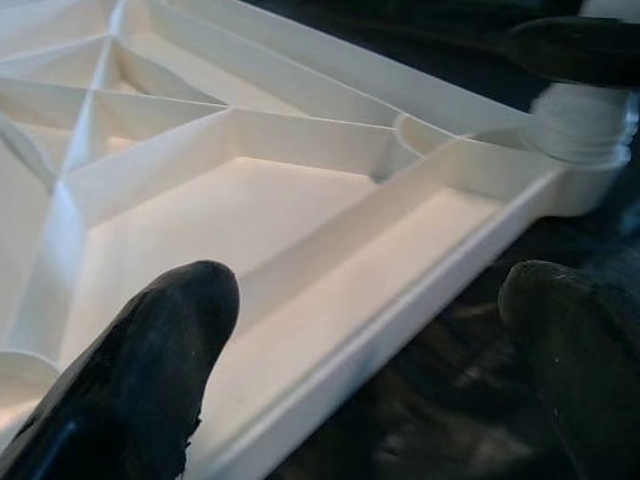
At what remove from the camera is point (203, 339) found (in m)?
0.086

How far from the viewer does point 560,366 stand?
0.081 m

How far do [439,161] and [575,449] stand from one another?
0.154 metres

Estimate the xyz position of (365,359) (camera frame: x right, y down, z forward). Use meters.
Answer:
(0.016, 0.042, 0.159)

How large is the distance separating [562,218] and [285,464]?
18.0 cm

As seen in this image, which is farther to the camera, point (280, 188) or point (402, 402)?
point (280, 188)

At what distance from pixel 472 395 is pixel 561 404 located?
9.0 centimetres

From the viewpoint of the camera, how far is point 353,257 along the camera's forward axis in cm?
19.7

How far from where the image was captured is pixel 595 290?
74 millimetres

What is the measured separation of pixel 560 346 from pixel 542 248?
14.9 centimetres

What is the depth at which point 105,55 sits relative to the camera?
11.27 inches

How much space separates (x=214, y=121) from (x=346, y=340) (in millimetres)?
131

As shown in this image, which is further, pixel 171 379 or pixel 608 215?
pixel 608 215

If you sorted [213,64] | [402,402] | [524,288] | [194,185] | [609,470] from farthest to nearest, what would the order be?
[213,64], [194,185], [402,402], [524,288], [609,470]

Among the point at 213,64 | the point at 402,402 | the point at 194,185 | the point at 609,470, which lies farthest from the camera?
the point at 213,64

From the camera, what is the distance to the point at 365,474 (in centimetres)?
14.7

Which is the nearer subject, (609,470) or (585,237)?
(609,470)

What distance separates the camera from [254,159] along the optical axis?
0.245 meters

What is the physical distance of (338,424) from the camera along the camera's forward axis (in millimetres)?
159

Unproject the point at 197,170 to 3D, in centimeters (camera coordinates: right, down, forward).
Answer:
(-6.2, -3.5, 23.2)

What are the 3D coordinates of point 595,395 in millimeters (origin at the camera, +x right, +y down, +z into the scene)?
(45, 25, 72)

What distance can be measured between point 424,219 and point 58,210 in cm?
15.5

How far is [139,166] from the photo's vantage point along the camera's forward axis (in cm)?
21.1
